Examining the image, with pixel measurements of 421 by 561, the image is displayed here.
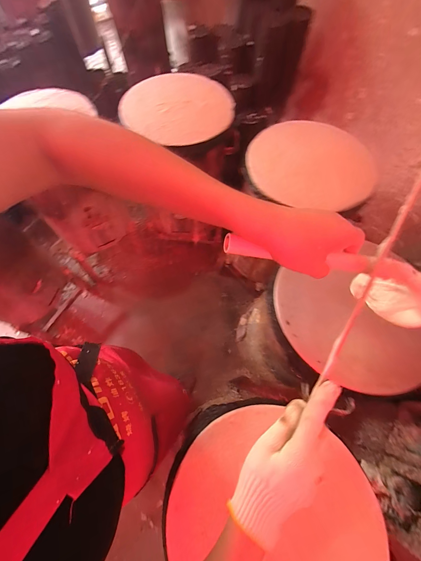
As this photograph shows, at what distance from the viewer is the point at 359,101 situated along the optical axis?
3.699 ft

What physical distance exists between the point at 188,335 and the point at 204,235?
57.1cm

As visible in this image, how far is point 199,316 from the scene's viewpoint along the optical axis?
140.1 centimetres

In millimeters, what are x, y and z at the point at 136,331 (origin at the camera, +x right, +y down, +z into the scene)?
(-452, 310, 1323)

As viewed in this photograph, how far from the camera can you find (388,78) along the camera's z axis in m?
1.016

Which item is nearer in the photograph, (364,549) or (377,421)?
(364,549)

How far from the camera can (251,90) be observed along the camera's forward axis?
107.0 centimetres

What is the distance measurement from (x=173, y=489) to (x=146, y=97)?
111.3cm

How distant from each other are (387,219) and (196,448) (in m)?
1.290

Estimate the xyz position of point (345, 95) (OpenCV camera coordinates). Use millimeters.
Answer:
(577, -812, 1168)

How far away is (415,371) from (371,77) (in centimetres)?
113.6

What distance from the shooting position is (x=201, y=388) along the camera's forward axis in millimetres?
1197

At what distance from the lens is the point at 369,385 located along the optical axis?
0.520 m

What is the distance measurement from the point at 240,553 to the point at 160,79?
1.211m

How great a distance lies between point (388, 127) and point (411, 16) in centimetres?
32.0

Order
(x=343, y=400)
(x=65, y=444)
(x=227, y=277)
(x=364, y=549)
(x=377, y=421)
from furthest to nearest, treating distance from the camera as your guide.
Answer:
1. (x=227, y=277)
2. (x=377, y=421)
3. (x=343, y=400)
4. (x=364, y=549)
5. (x=65, y=444)

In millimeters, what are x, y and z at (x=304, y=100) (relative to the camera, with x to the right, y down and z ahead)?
(460, -919, 1334)

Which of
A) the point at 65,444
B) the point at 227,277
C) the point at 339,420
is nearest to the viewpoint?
the point at 65,444

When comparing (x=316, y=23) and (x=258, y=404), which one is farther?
(x=316, y=23)

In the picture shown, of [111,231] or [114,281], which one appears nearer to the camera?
[111,231]

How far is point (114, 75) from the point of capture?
159.7cm

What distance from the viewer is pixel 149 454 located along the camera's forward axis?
15.87 inches

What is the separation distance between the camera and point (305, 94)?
1318mm
